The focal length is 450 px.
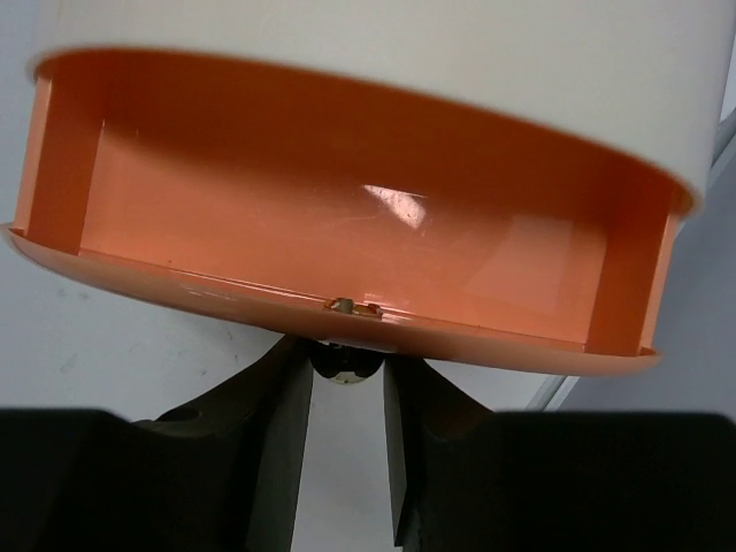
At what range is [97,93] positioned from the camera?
0.13 meters

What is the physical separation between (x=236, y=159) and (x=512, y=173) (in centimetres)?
8.1

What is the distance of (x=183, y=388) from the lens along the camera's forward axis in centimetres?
33.4

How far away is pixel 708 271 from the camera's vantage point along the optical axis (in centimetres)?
36.3

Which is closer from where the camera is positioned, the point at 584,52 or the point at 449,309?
the point at 584,52

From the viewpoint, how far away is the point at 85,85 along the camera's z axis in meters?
0.12

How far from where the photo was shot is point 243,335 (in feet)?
1.10

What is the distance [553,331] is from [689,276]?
1.059 feet

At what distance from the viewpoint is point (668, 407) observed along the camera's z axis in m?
0.32

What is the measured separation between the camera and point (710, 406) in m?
0.30

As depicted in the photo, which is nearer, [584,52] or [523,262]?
[584,52]

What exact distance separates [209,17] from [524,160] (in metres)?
0.09

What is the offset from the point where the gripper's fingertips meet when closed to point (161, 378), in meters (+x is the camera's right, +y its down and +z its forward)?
(-0.147, 0.055, 0.182)

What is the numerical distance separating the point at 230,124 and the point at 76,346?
274mm

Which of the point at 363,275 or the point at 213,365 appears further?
the point at 213,365

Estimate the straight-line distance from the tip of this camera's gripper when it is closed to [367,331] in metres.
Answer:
0.06

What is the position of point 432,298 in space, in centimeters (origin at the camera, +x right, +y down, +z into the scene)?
(1.9, 0.5, 13.1)

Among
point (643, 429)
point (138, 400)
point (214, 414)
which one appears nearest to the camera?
point (643, 429)

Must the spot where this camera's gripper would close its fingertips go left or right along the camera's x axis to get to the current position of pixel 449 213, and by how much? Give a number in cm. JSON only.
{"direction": "right", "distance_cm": 3.0}

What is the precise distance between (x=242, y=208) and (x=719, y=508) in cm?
12.6

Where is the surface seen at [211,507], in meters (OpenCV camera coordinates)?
(-0.020, 0.028, 0.057)

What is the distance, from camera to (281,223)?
133mm

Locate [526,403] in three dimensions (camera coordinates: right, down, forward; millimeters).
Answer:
(129, 98, 367)

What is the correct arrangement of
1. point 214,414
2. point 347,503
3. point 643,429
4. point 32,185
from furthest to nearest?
point 347,503, point 32,185, point 214,414, point 643,429

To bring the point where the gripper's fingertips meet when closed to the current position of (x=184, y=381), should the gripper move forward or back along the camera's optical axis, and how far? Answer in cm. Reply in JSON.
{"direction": "forward", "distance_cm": 18.4}

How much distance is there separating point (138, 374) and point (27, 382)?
0.255ft

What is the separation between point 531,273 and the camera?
0.14 meters
